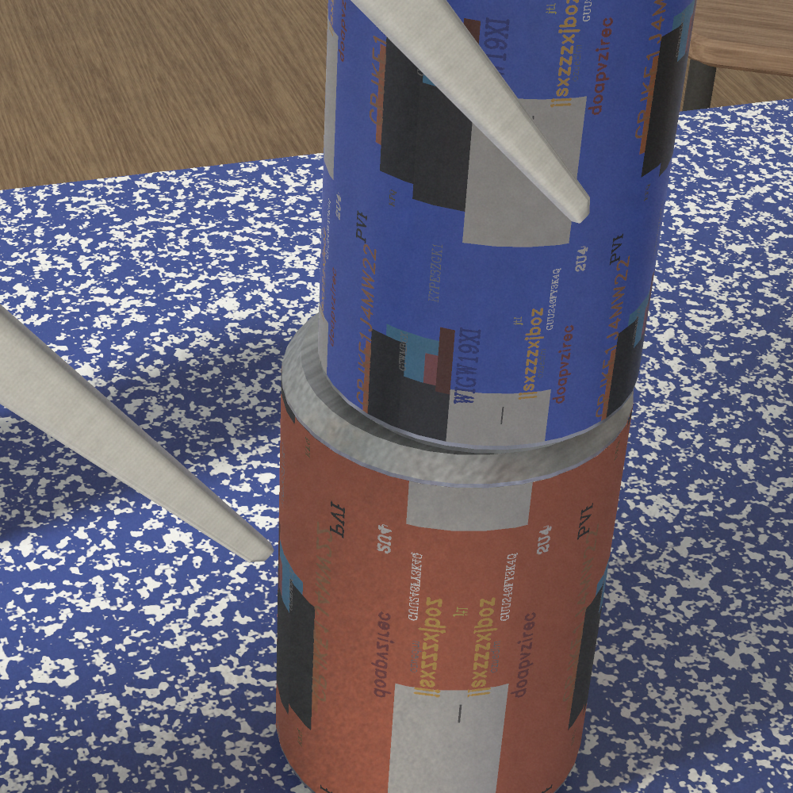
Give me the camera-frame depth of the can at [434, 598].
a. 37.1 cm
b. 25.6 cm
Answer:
a.
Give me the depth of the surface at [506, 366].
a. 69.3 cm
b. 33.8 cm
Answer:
b.
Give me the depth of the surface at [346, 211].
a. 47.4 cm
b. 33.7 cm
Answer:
b.
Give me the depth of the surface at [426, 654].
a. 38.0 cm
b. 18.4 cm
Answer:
a.
